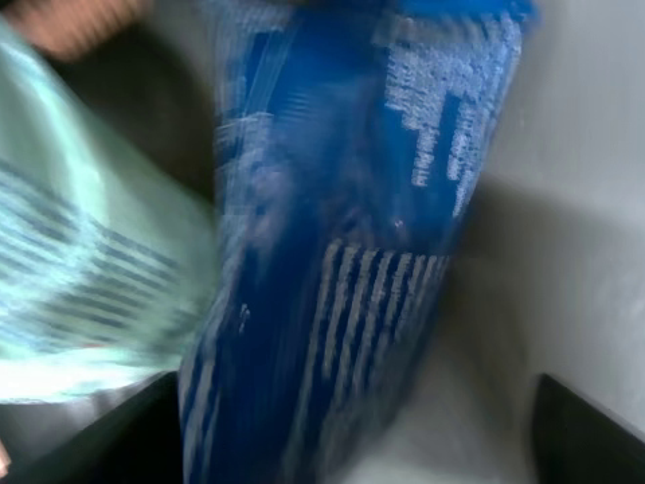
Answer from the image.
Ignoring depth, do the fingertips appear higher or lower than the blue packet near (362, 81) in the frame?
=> lower
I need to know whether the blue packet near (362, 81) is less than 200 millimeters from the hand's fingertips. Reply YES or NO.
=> YES
